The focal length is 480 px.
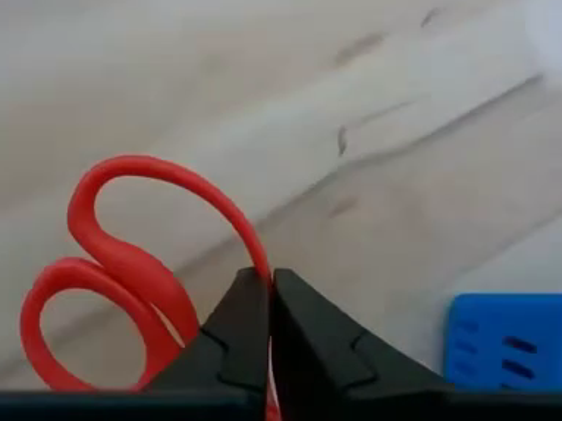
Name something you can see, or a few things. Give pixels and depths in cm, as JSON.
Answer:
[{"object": "red-handled scissors", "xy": [129, 297], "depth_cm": 11.4}]

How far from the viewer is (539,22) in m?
0.20

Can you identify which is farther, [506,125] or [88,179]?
[506,125]

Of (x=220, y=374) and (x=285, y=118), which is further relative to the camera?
(x=285, y=118)

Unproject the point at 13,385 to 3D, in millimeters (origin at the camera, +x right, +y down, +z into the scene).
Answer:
(-75, 49, 125)

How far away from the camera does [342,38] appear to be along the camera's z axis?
0.17 metres

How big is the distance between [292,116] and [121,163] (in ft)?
0.20

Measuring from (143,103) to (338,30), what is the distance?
0.236 ft

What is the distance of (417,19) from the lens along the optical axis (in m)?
0.18

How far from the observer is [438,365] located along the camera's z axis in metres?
0.18

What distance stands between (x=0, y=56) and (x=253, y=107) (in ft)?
0.25

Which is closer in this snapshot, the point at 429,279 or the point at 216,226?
the point at 216,226

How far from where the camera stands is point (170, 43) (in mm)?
142

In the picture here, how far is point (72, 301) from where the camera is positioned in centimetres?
13.1

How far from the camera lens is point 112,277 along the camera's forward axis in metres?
0.12

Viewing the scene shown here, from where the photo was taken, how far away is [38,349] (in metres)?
0.12

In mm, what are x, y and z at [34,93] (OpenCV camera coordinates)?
(-70, -33, 127)

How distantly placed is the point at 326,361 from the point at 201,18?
117 millimetres
